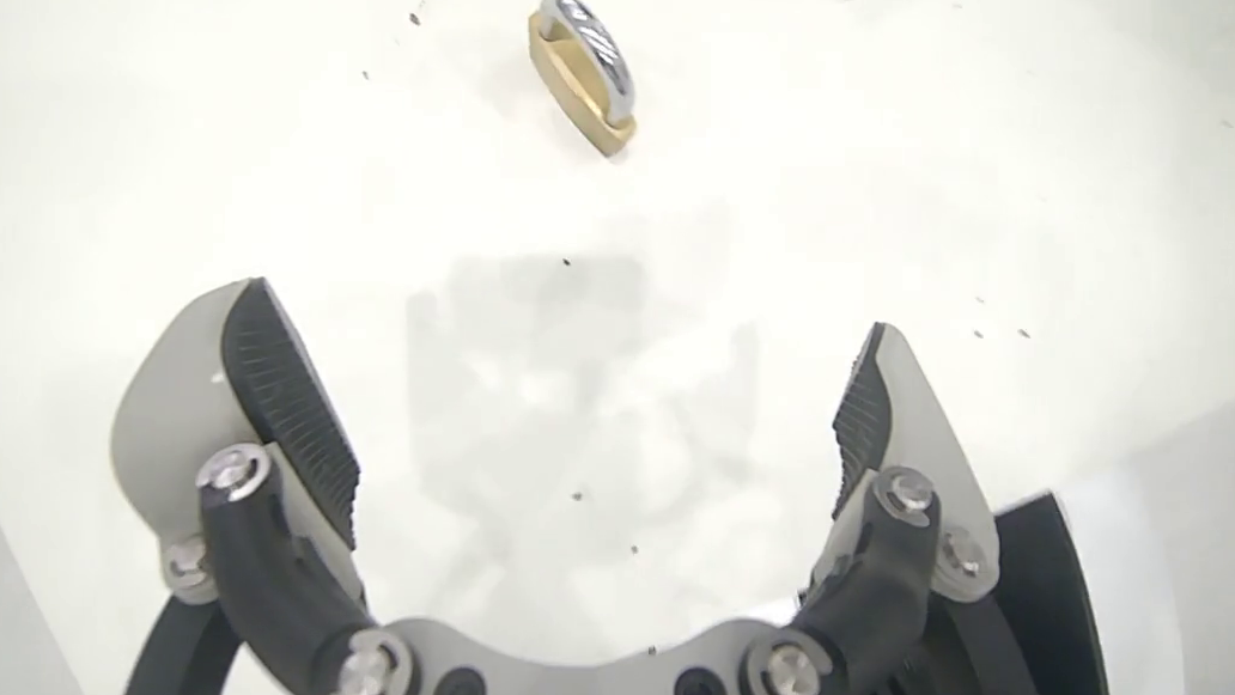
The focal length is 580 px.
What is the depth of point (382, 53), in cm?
19.7
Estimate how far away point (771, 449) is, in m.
0.223
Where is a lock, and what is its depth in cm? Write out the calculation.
Location: (582, 73)
Opposite edges: (540, 3), (630, 138)
Apparent size = sqrt((630 - 540)^2 + (138 - 3)^2) = 162 px
True size ≈ 5.0 cm
Distance = focal length * true size / apparent size = 580 * 5.0 / 162 = 17.9 cm
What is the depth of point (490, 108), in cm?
20.1
